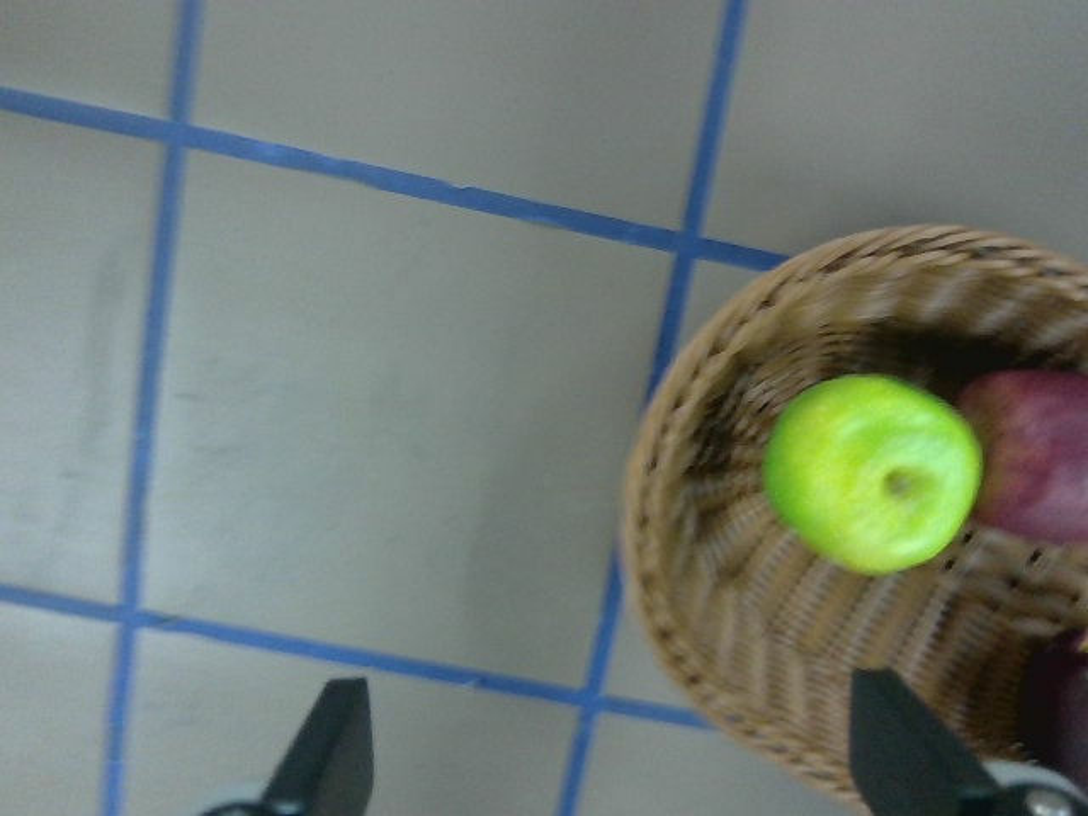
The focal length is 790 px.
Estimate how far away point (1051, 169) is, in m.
0.364
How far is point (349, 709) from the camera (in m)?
0.133
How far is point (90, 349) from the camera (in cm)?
37.3
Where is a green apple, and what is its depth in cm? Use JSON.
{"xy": [874, 463], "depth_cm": 30.2}
